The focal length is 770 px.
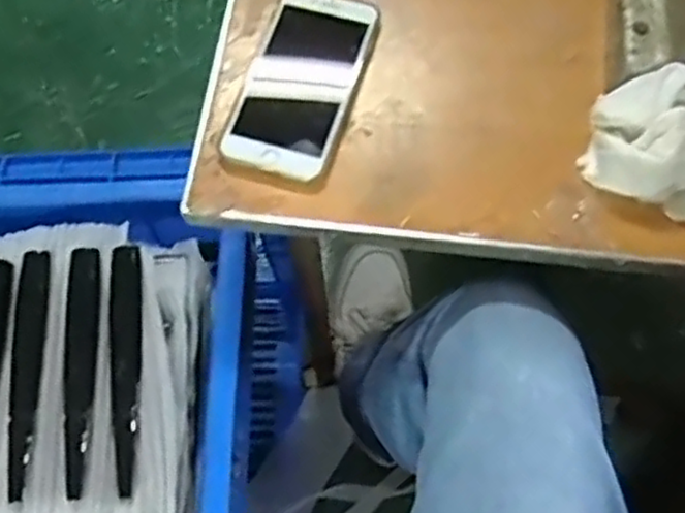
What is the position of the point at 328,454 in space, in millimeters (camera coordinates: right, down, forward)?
(-21, 282, 1093)

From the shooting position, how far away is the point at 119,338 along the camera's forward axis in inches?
21.84

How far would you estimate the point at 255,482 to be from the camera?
1083 mm

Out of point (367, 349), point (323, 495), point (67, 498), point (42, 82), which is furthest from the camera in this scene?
point (42, 82)

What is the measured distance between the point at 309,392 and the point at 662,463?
52.6 cm

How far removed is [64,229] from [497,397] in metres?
0.35

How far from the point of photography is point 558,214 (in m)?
0.53

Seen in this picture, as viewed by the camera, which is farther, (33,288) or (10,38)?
(10,38)

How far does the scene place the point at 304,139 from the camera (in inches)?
21.50

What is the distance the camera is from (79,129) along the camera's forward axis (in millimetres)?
1344

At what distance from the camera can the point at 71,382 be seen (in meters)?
0.54

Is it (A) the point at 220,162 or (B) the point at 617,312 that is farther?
(B) the point at 617,312

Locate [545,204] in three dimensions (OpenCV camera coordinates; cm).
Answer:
(14.1, -3.6, 53.5)

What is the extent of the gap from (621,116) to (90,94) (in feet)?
3.62

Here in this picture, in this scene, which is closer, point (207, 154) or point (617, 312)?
point (207, 154)

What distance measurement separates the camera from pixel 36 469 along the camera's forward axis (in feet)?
1.71

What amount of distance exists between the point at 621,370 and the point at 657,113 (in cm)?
76.2

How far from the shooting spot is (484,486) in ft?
1.58

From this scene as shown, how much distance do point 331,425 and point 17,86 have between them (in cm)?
85.4

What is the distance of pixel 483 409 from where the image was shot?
0.51m

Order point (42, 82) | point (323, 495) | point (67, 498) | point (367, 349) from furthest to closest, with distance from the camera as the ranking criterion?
point (42, 82)
point (323, 495)
point (367, 349)
point (67, 498)

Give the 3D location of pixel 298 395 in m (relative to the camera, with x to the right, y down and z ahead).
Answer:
(-0.067, 0.209, 1.149)

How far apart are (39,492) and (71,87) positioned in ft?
3.38
